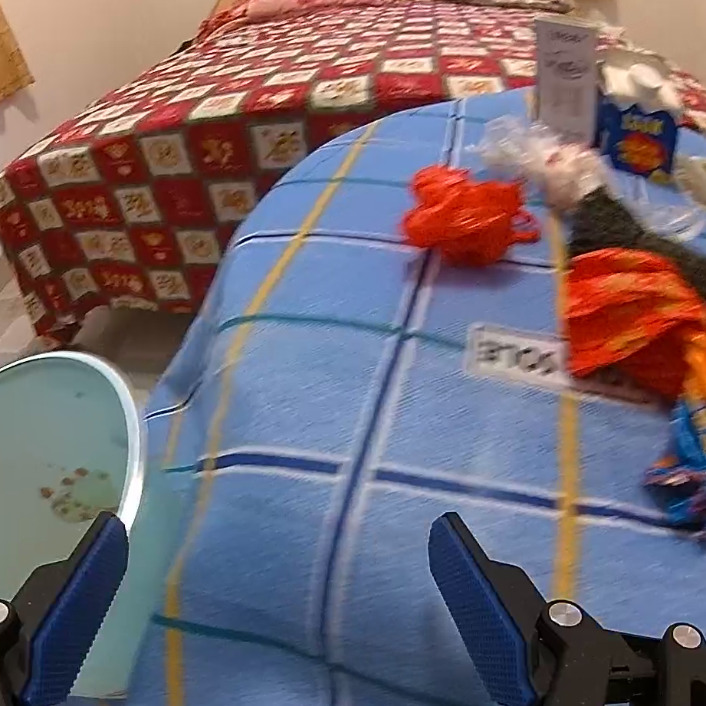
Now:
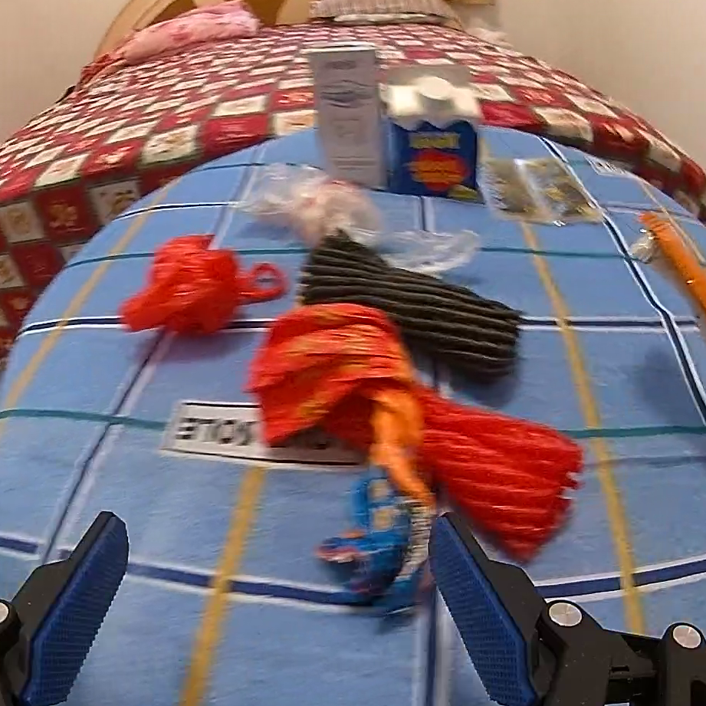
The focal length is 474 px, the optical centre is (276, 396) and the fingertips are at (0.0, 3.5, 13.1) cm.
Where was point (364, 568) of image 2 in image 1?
[703, 487]
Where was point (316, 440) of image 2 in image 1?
[610, 376]
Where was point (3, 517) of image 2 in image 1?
[278, 430]
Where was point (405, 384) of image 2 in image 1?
out of view
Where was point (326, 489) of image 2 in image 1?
[627, 422]
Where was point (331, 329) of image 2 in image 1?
[639, 272]
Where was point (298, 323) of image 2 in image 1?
[610, 261]
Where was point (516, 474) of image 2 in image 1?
out of view
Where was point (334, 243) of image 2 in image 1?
[596, 198]
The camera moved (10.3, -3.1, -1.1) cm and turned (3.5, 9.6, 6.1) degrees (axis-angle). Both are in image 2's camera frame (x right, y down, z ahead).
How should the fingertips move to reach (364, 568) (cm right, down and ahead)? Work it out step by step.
Same point in image 1: (703, 487)
Lens distortion: too large to triangulate
Depth by eye ~ 14.4 cm
Right of the camera ~ 2.8 cm
Down from the camera ~ 5.5 cm
Offset = (right, down, depth) - fingertips = (2.8, 5.5, 14.4) - (0.0, 3.5, 13.1) = (2.8, 2.0, 1.3) cm
Would the fingertips close on that exact spot? no
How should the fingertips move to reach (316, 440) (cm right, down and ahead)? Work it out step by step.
Same point in image 1: (610, 376)
Lens distortion: too large to triangulate
Depth by eye ~ 21.2 cm
Right of the camera = (x - centre x) * depth / focal length = (316 - 276) * 21.2 / 474 = 1.8 cm
Down from the camera = (y - centre y) * depth / focal length = (440 - 396) * 21.2 / 474 = 2.0 cm
Offset = (right, down, depth) - fingertips = (1.8, 2.0, 21.2) - (0.0, 3.5, 13.1) = (1.8, -1.5, 8.1) cm
Would the fingertips close on that exact spot? no
